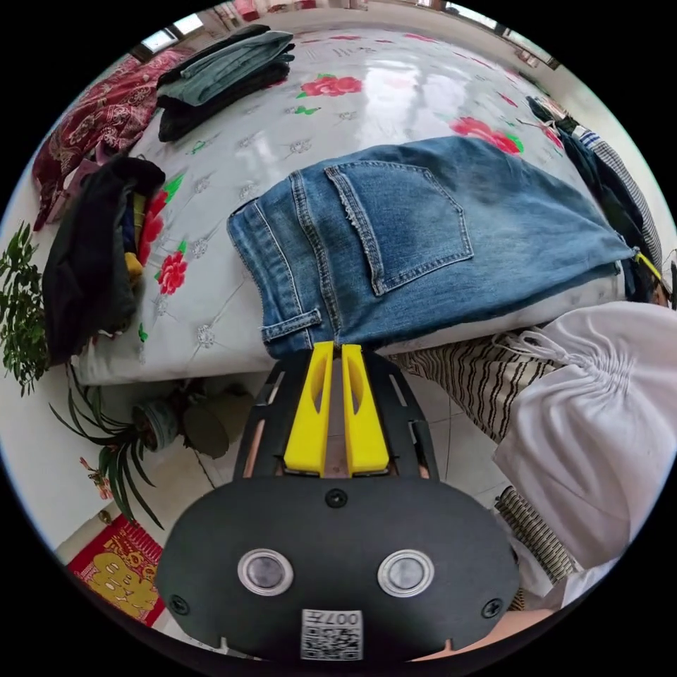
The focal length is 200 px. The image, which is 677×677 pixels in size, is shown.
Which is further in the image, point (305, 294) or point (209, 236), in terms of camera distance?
point (209, 236)

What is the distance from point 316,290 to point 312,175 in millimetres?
147

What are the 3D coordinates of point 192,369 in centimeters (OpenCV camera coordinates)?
(-33.9, 5.6, 37.4)

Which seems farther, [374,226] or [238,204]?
[238,204]

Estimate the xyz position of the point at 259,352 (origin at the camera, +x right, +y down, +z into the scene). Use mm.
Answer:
(-146, 14, 335)

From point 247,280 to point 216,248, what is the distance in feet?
0.349

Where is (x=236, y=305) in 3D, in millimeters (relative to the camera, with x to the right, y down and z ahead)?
(-182, -68, 311)

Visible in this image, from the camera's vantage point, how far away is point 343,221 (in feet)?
0.632

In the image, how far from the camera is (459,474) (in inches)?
41.23

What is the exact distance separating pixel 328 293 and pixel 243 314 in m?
0.179

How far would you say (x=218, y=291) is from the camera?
1.023ft

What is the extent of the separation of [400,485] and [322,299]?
0.202m

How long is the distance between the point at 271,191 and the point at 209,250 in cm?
19.4

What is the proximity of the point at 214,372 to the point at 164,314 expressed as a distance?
7.29 inches

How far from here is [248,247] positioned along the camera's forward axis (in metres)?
0.235

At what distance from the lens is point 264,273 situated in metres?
0.242

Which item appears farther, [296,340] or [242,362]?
[242,362]

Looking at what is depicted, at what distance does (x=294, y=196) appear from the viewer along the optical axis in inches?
7.77

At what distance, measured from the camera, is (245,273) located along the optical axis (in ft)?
0.985

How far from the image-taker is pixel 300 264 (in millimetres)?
223

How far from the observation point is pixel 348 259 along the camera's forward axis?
20.5 centimetres
